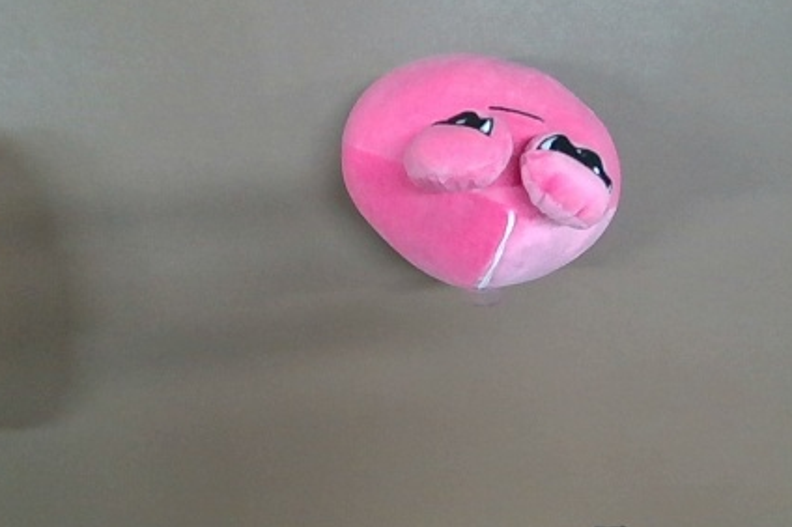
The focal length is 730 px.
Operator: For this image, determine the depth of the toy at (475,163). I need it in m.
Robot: Seen from the camera, the toy at (475,163) lies at a depth of 0.364 meters.
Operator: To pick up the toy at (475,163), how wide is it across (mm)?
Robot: The physical width of the toy at (475,163) comes out to 169 millimeters.
